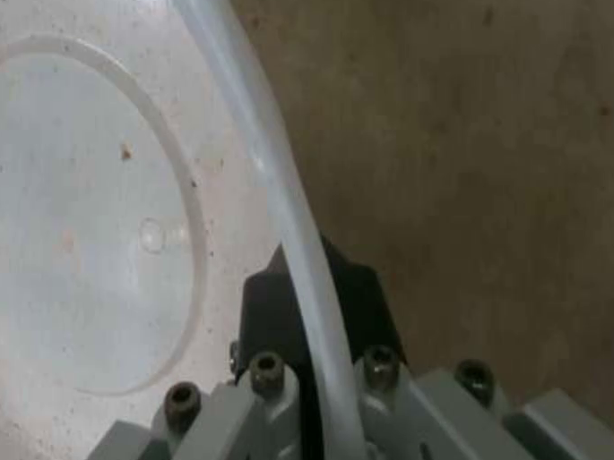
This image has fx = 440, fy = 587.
[request] So how far away from us is the point at [461, 93] in this picture (millimeters)? Just the number.
[reply] 692
[request] please estimate depth for the point at [139, 61]
Give it in millimeters. Just the number.
[reply] 147
[request] The point at [405, 98] is how far from the camera (millimeters)? Just the number.
[reply] 723
[request] From where this photo was taken, how far away is the point at [435, 260] (millimeters)? Just the number.
[reply] 767
